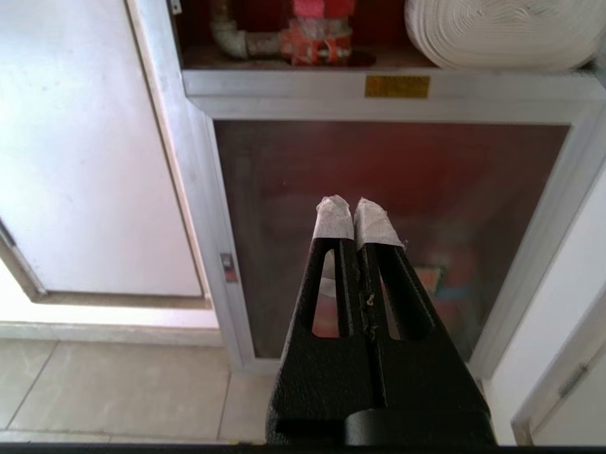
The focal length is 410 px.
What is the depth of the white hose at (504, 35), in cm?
56.2
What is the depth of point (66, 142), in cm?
92.8
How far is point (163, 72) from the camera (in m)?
0.600
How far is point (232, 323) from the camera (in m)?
0.974
